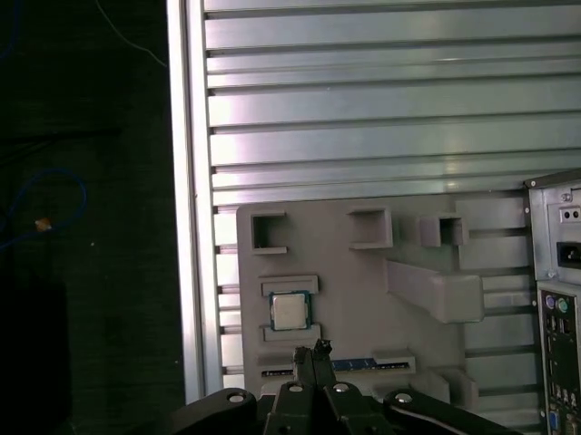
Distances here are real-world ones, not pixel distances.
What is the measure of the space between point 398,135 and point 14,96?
4.617ft

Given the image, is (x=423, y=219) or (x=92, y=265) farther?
(x=92, y=265)

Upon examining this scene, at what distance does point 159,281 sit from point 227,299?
94.0 centimetres

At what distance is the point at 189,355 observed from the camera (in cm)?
35.6

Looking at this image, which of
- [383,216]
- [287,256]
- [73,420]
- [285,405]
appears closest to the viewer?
[285,405]

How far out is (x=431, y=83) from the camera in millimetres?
370

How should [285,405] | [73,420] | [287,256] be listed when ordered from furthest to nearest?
[73,420] → [287,256] → [285,405]

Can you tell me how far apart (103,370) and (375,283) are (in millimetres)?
1185

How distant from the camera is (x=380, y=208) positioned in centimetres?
32.1

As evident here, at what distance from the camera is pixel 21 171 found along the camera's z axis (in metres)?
1.22

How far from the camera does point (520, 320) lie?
36.2 cm

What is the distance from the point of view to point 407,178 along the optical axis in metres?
0.37

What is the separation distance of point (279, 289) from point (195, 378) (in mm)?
123

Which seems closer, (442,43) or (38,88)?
(442,43)

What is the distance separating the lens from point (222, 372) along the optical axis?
14.11 inches

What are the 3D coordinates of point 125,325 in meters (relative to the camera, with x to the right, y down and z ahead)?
(-0.550, 0.348, 1.203)

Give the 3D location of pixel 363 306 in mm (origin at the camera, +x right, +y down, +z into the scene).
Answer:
(73, 83, 355)

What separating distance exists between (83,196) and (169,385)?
2.321 ft

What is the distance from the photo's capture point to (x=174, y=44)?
0.36 m

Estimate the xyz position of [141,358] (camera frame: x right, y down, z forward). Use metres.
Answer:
(-0.498, 0.458, 1.202)

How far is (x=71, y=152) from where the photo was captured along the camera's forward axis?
4.015 ft

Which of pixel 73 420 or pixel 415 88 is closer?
pixel 415 88

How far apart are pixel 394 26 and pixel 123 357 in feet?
4.10
